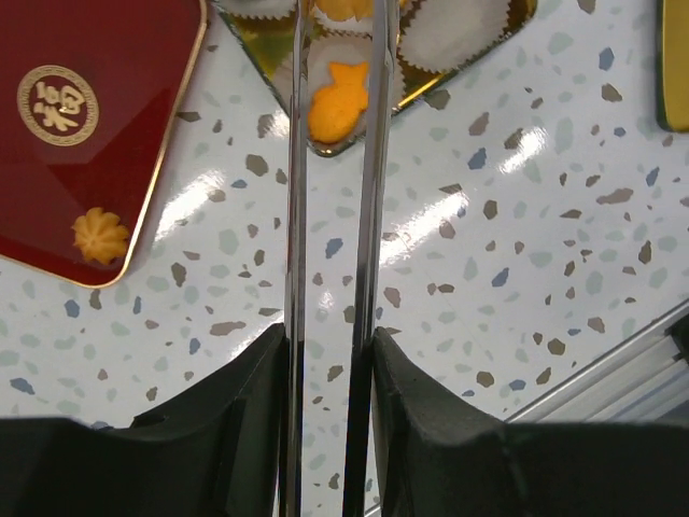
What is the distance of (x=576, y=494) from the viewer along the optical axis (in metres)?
0.030

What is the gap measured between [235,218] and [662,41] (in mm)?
352

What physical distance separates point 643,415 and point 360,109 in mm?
390

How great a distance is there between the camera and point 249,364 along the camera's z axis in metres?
0.102

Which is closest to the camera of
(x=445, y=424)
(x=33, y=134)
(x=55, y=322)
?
(x=445, y=424)

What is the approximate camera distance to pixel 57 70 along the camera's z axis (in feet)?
0.977

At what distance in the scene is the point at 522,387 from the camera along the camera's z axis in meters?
0.389

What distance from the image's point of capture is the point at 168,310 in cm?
35.2

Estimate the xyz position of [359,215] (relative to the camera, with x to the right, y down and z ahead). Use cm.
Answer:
(0.6, -3.7, 33.9)

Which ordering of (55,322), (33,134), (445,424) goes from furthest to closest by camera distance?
(55,322), (33,134), (445,424)

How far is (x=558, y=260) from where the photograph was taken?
1.176ft

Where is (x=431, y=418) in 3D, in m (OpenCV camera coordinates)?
(0.014, 0.026, 0.071)

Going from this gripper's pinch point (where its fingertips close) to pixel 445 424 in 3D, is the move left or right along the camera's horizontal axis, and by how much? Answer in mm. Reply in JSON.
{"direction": "right", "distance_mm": 23}

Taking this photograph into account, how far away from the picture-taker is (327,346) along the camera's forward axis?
368 millimetres

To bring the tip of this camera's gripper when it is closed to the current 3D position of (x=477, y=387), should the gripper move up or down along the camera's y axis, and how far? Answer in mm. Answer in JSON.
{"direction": "down", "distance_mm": 91}

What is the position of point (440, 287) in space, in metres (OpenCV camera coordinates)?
(0.076, 0.021, 0.359)

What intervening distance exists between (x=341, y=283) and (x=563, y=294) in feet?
0.641

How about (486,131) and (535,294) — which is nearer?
(486,131)

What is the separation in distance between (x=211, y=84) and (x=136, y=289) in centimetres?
17.5

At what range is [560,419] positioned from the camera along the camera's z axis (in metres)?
0.398

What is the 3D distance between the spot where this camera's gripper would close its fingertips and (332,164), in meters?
0.206

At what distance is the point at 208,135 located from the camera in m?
0.317

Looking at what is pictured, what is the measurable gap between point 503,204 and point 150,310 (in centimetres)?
30.7

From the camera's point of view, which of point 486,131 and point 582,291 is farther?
point 582,291

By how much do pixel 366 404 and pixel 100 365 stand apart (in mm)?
329

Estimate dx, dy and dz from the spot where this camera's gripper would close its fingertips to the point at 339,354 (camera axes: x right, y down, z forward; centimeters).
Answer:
(-0.2, 5.7, 22.2)

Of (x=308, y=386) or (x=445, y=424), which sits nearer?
(x=445, y=424)
